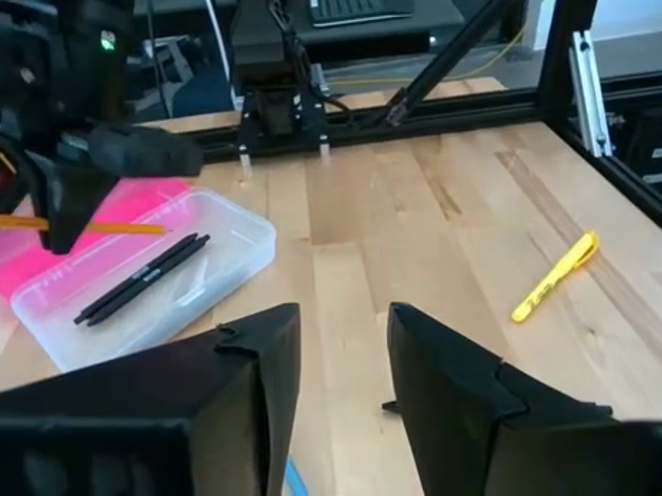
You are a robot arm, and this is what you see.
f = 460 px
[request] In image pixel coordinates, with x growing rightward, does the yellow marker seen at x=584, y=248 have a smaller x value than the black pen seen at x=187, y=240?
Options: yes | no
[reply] no
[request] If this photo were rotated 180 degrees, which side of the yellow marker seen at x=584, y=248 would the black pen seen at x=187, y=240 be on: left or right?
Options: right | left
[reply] right
